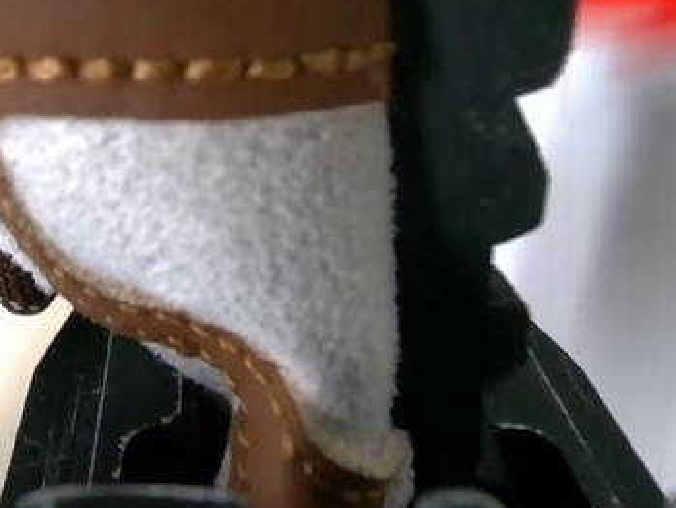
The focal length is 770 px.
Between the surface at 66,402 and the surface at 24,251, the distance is 15 mm.
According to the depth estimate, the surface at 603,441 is 74 mm from the camera.
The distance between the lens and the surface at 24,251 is 61 mm.
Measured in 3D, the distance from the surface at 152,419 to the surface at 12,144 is 26 mm.
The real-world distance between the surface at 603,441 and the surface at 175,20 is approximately 53 mm.
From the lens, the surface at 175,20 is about 53 mm away.
